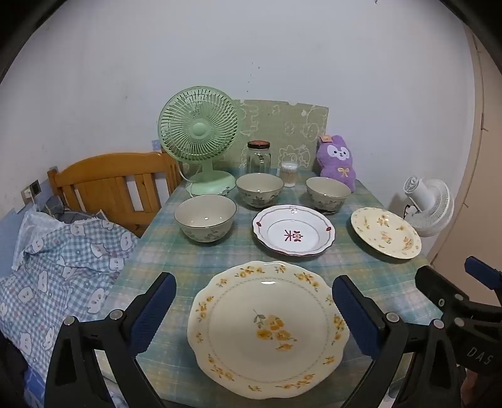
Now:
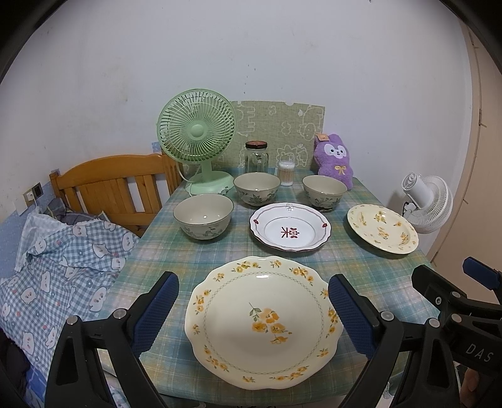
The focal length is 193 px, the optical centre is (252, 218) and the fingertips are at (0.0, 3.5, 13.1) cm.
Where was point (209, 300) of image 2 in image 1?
[212, 307]
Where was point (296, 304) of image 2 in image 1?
[302, 310]
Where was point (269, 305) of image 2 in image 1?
[273, 312]
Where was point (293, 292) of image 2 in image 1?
[298, 298]
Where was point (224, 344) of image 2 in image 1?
[228, 351]
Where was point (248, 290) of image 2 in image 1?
[251, 296]
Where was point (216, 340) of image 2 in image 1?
[220, 348]
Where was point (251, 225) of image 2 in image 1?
[254, 228]
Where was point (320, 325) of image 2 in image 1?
[325, 332]
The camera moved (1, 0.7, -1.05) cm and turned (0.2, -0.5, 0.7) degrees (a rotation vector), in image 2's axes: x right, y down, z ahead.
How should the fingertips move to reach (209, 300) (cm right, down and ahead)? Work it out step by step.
Same point in image 1: (212, 307)
Lens distortion: small
Without the rotation = (212, 307) rotated by (-0.2, 0.5, -0.7) degrees = (215, 308)
Parallax in y = 308 - 300 = 8 px, too small to triangulate
Depth by eye ≈ 26.3 cm
Right of the camera ≈ -6.4 cm
Down from the camera ≈ 12.1 cm
Offset = (right, down, depth) - fingertips = (-6.4, 12.1, 26.3) - (0.0, 3.5, 13.1) = (-6.4, 8.6, 13.2) cm
Between the fingers? no
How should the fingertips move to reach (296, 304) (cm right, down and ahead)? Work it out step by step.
Same point in image 1: (302, 310)
Lens distortion: too large to triangulate
Depth by eye ≈ 26.8 cm
Right of the camera ≈ 6.7 cm
Down from the camera ≈ 13.0 cm
Offset = (right, down, depth) - fingertips = (6.7, 13.0, 26.8) - (0.0, 3.5, 13.1) = (6.7, 9.5, 13.7) cm
Between the fingers? no
